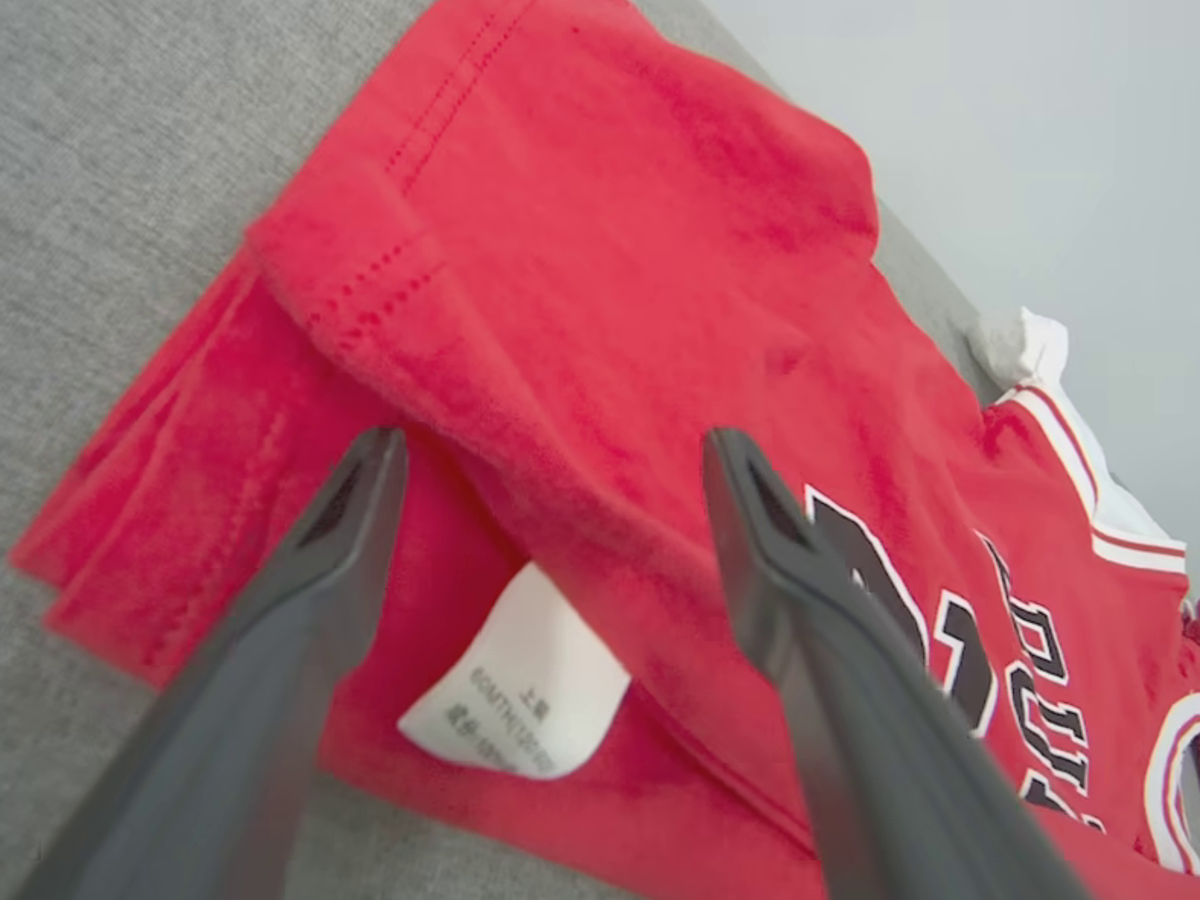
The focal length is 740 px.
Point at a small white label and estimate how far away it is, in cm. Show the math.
Pixel: (513, 686)
Edges: (472, 767), (585, 625)
Size in the image = sqrt((585 - 472)^2 + (767 - 625)^2) = 181 px
True size ≈ 2.5 cm
Depth = focal length * true size / size in the image = 740 * 2.5 / 181 = 10.2 cm
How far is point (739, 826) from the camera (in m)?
0.132
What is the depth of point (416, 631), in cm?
10.9
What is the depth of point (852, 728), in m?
0.064
